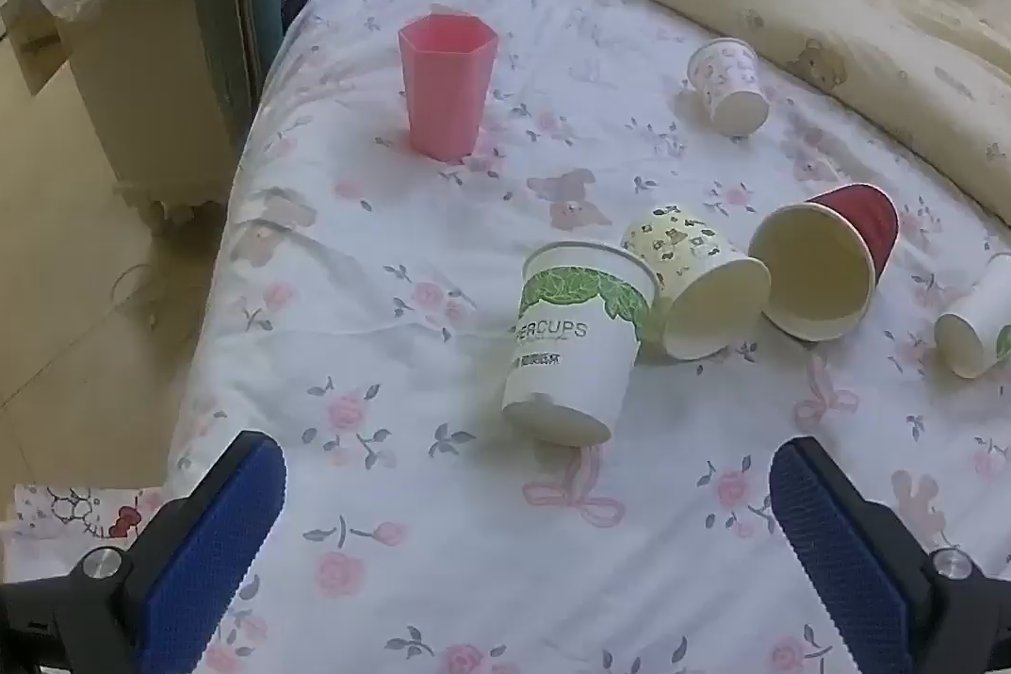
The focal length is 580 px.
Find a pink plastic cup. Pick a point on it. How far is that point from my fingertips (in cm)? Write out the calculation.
Where the fingertips would meet: at (524, 425), depth ≈ 13.1 cm
Pink plastic cup: at (440, 113), depth ≈ 39.1 cm
Ahead = object depth − fingertip depth = 39.1 − 13.1 = 26.0 cm
Right of the fingertips ≈ -5.9 cm
Down from the fingertips ≈ -14.7 cm
Total distance = √(ahead² + right² + down²) = √(26.0² + (-5.9)² + (-14.7)²) = 30.4 cm
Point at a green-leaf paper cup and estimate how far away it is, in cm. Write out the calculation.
Pixel: (587, 296)
Opposite edges: (540, 438), (602, 243)
Size in pixels = √((602 − 540)² + (438 − 243)²) = 205 px
Physical size ≈ 9.6 cm
Depth = focal length × physical size ÷ size in pixels = 580 × 9.6 ÷ 205 = 27.2 cm
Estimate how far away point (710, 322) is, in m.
0.310
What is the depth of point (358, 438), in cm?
26.2
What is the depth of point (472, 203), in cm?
39.0
